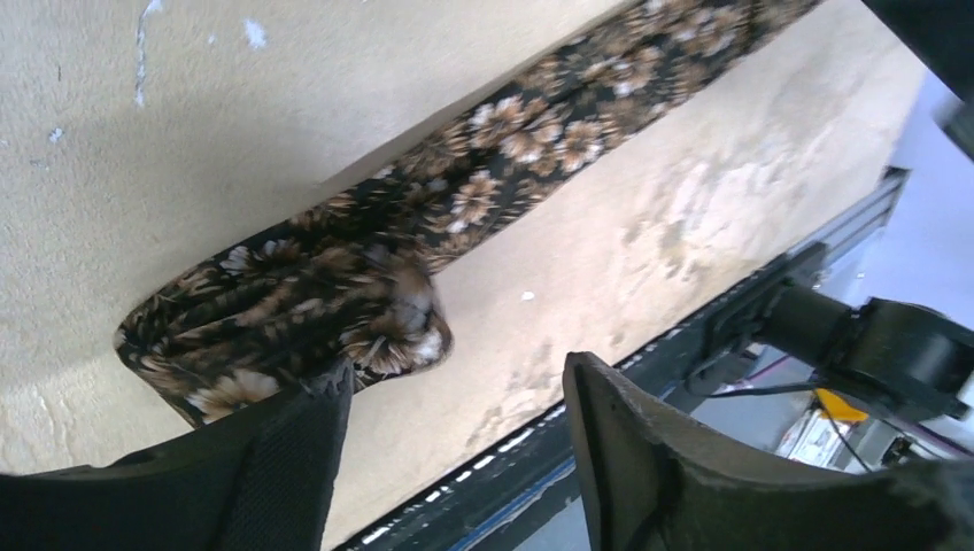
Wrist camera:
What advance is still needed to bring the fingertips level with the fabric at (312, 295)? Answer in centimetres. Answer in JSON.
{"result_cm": 0.9}
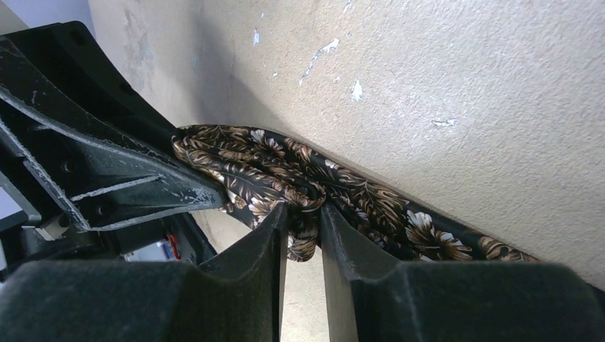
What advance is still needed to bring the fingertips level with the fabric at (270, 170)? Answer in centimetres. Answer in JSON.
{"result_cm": 1.3}
